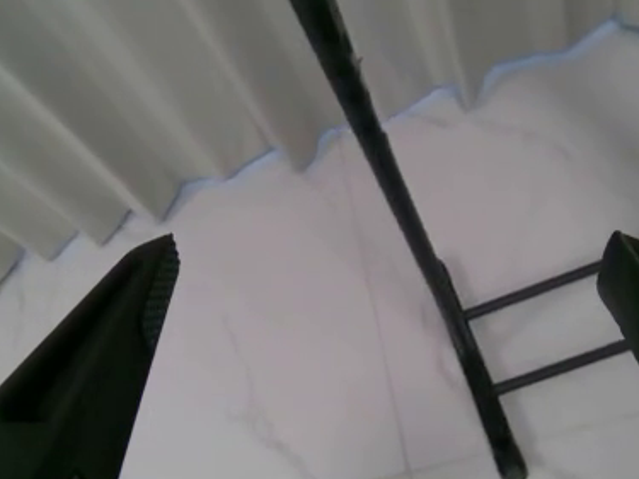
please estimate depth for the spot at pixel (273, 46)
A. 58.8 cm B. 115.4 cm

B

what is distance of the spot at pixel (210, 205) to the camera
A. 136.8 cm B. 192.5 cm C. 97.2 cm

A

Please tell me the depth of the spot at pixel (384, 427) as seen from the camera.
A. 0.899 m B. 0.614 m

A

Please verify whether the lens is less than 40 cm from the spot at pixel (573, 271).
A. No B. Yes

A

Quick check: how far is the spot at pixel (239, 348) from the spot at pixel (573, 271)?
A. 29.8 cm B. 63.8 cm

B

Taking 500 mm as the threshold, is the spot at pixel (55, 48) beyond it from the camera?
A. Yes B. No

A

